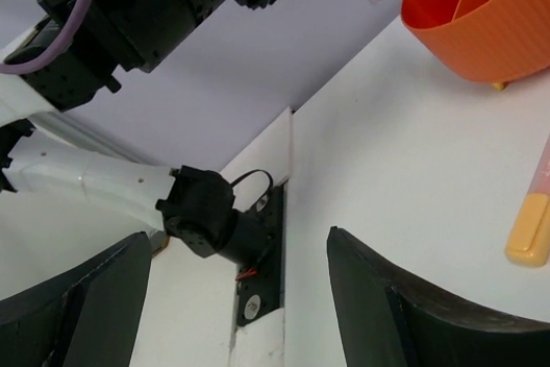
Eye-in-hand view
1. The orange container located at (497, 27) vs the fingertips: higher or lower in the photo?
higher
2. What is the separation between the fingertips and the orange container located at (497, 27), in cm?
roughly 26.1cm
